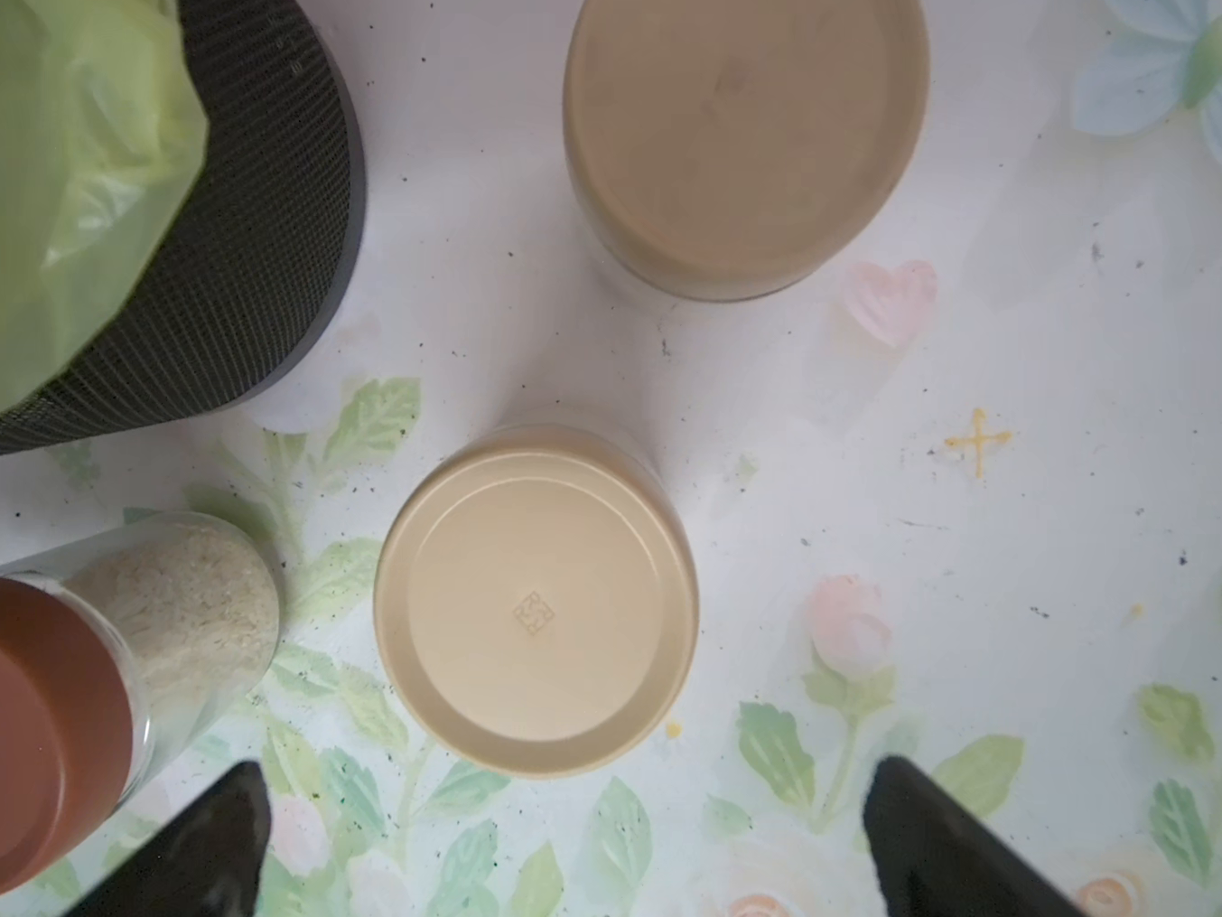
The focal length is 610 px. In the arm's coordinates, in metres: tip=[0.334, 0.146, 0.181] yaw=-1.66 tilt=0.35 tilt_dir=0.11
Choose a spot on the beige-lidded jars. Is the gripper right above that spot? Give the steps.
Beige-lidded jars: at (534, 603)
Spot straight below the gripper: (590, 619)
Offset right in the picture ≈ -0.014 m
Offset up in the picture ≈ 0.004 m
Picture right, in the arm's axes = (cos(yaw), sin(yaw)) = (cos(-1.66), sin(-1.66)) = (-0.089, -0.996)
Picture up, in the arm's axes = (-sin(yaw), cos(yaw)) = (0.996, -0.089)
Move = offset right · picture right + offset up · picture up = -0.014 · (-0.089, -0.996) + 0.004 · (0.996, -0.089) = (0.005, 0.014) m
New position = tip + move = (0.334, 0.146) + (0.005, 0.014) = (0.339, 0.160) m
Length of the move = √(0.005² + 0.014²) = 0.015 m
Lined up (within 0.02 m)? 0.015 < 0.02, so yes
